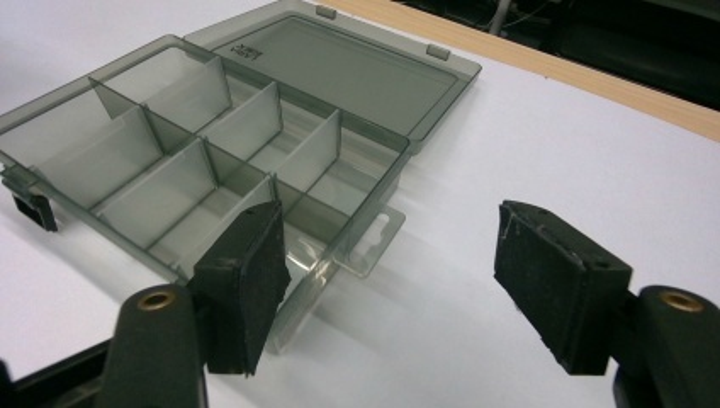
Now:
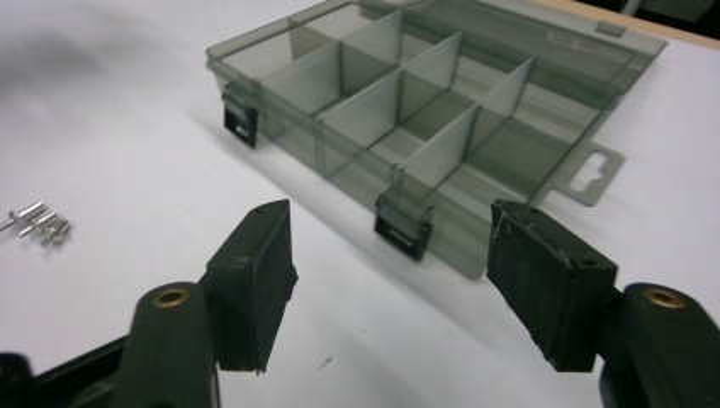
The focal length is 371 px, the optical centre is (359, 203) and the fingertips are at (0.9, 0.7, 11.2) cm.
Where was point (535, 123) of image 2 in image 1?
[359, 164]
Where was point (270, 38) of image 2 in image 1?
[67, 101]
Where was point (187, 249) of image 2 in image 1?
out of view
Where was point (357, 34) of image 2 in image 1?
[164, 93]
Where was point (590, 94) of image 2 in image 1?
[392, 142]
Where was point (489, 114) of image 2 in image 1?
[284, 185]
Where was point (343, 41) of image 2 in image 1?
[147, 104]
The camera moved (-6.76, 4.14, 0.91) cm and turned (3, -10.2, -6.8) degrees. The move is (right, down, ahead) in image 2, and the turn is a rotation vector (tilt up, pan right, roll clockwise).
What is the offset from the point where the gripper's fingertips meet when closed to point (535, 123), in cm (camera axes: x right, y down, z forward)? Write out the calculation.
In image 1: (359, 164)
Lens distortion: small
With the camera's turn undone = (359, 164) rotated by (-3, 10.2, 6.8) degrees = (429, 187)
Shift in x = 429 - 535 = -106 px
Pixels from centre = 429 - 359 = 70 px
Depth = (focal length * move right - pixels from centre * move ahead) / shift = (371 * (-6.76) - 70 * 0.91) / (-106) = (-2507.96 - 63.7) / (-106) = -2571.66 / (-106) = 24.3 cm
Right of the camera = (x - centre x) * depth / focal length = (535 - 359) * 24.3 / 371 = 11.5 cm
Down from the camera = (y - centre y) * depth / focal length = (123 - 203) * 24.3 / 371 = -5.2 cm
Offset = (right, down, depth) - fingertips = (11.5, -5.2, 24.3) - (0.9, 0.7, 11.2) = (10.6, -5.9, 13.1) cm
Between the fingers? no
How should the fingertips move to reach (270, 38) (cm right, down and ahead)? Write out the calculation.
In image 1: (67, 101)
Lens distortion: small
With the camera's turn undone = (67, 101) rotated by (-3, 10.2, 6.8) degrees = (175, 105)
Shift in x = 175 - 270 = -95 px
Pixels from centre = 175 - 359 = -184 px
Depth = (focal length * move right - pixels from centre * move ahead) / shift = (371 * (-6.76) - (-184) * 0.91) / (-95) = (-2507.96 - (-167.44)) / (-95) = -2340.52 / (-95) = 24.6 cm
Right of the camera = (x - centre x) * depth / focal length = (270 - 359) * 24.6 / 371 = -5.9 cm
Down from the camera = (y - centre y) * depth / focal length = (38 - 203) * 24.6 / 371 = -10.9 cm
Offset = (right, down, depth) - fingertips = (-5.9, -10.9, 24.6) - (0.9, 0.7, 11.2) = (-6.8, -11.6, 13.4) cm
Between the fingers? no
